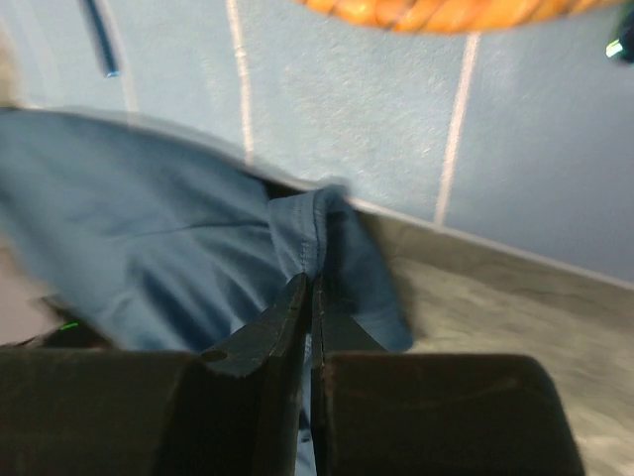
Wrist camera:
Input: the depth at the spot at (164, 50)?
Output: 162 mm
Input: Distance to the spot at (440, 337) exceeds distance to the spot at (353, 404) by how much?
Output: 135 mm
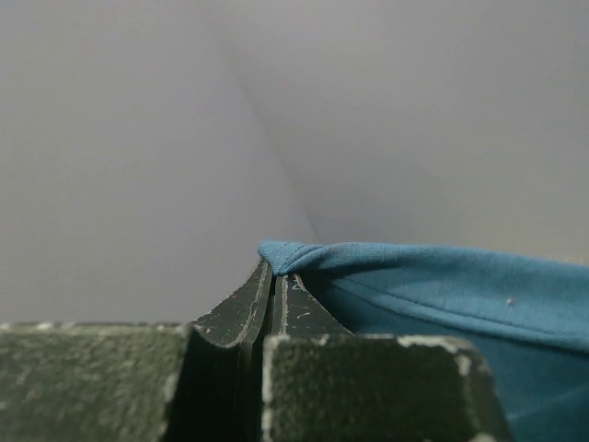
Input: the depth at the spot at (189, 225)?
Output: 478 mm
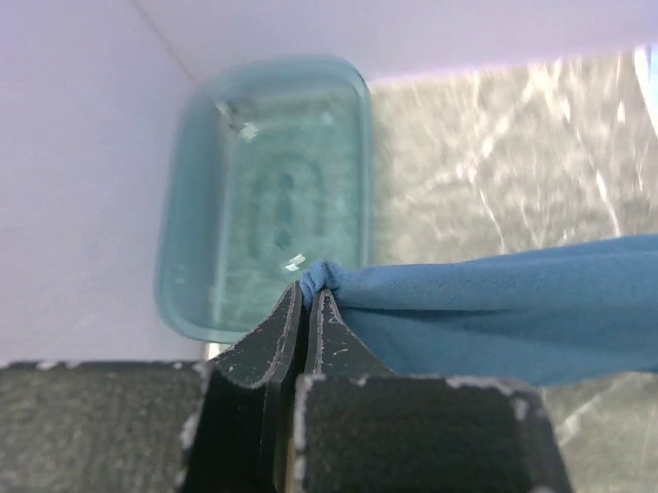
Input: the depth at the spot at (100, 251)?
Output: 389 mm
